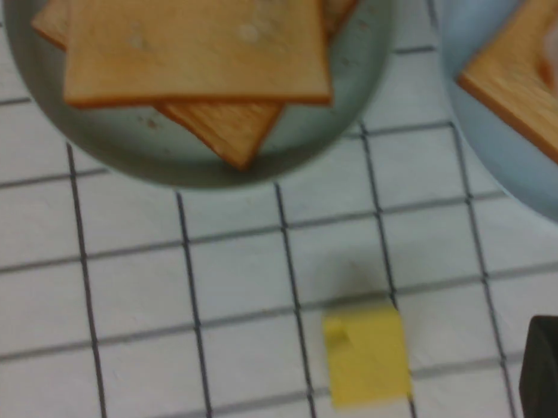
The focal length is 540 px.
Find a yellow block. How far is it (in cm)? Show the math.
Position in the image: (365, 342)
Edges: (360, 310), (372, 402)
Span in pixels = √((372 - 360)² + (402 - 310)²) = 93 px
True span ≈ 3.8 cm
Depth = focal length × true span / span in pixels = 540 × 3.8 / 93 = 22.1 cm
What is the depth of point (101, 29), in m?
0.234
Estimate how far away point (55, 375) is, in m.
0.247
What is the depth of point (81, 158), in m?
0.260
